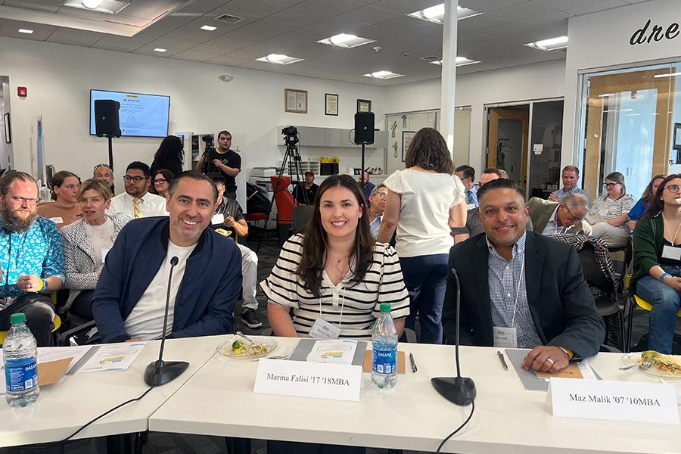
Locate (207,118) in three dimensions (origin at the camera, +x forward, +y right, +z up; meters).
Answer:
(9.39, -2.49, 2.03)

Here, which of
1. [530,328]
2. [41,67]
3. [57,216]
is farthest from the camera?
[41,67]

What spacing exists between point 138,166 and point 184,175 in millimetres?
2366

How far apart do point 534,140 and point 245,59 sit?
216 inches

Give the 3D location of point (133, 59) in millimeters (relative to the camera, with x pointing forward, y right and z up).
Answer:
(8461, -3493, 2829)

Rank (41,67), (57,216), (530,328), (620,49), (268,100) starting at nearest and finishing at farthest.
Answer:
(530,328), (57,216), (620,49), (41,67), (268,100)

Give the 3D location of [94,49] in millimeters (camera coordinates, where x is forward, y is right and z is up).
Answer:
(8078, -3957, 2859)

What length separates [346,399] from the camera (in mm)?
1371

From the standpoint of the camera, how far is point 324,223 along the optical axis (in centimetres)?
212

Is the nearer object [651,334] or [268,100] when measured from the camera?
[651,334]

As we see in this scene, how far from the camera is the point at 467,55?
838cm

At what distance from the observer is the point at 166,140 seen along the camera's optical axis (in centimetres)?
643

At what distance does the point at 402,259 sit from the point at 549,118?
7.51 metres

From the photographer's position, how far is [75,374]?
152 cm

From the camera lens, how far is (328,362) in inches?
62.1

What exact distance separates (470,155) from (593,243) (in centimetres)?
739

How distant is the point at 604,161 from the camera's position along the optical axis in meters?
6.32

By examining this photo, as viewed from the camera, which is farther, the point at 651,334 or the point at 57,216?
the point at 57,216

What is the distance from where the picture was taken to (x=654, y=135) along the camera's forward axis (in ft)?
19.4

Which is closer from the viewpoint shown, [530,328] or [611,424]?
[611,424]

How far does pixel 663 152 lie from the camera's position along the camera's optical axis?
583 centimetres

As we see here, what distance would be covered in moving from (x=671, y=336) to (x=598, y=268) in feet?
2.32

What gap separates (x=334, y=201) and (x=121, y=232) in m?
0.96
